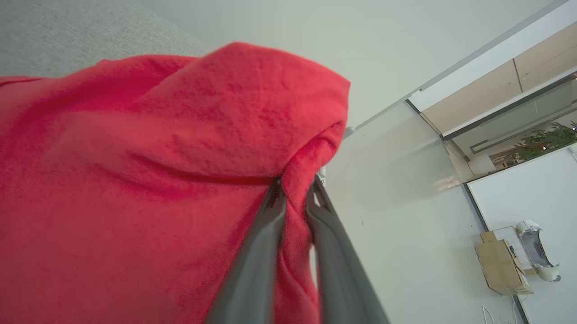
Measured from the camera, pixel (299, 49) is 63.2 cm away.
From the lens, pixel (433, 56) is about 65.2 cm away.
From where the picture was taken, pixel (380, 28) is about 58.6 cm away.
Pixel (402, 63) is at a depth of 67.1 cm.
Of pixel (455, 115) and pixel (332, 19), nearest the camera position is pixel (332, 19).
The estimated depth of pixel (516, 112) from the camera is 292.2 cm.
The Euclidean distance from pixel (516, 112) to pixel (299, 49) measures 388.2 cm.
